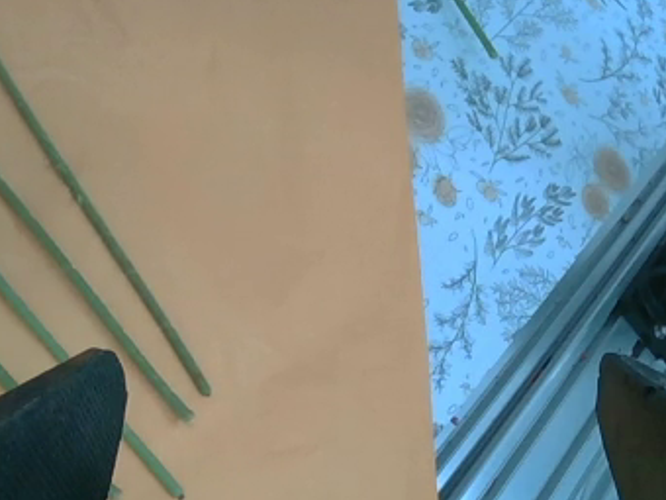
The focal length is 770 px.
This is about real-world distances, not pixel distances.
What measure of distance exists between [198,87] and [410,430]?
0.737ft

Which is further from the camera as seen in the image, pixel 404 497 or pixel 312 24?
pixel 312 24

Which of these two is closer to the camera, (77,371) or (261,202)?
(77,371)

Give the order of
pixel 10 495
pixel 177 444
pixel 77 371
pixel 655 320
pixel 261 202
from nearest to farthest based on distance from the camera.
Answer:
pixel 10 495
pixel 77 371
pixel 177 444
pixel 261 202
pixel 655 320

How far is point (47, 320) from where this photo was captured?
0.35 meters

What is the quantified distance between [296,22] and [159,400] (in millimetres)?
252

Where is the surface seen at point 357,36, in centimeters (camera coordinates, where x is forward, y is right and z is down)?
(50.6, 1.6, -14.0)

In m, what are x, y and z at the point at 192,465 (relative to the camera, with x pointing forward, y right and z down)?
(0.361, -0.066, 0.102)

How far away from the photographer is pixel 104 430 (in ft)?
0.46

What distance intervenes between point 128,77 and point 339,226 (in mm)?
142

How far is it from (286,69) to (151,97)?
0.09m

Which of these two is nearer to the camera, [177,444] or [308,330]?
[177,444]

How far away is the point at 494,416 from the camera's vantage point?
46.0cm

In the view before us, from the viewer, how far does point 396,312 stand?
44.7cm

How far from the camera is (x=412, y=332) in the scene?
1.469 feet

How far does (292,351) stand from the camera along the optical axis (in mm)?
406

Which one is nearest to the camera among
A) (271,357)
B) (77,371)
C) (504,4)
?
(77,371)

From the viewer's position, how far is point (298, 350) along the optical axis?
1.341 feet

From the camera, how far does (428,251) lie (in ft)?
1.56

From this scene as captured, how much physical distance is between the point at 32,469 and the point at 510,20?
556 millimetres

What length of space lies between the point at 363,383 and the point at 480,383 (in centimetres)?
8.4

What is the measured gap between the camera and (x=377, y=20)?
520 millimetres

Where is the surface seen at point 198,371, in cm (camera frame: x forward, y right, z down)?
(37.6, -6.5, 6.0)
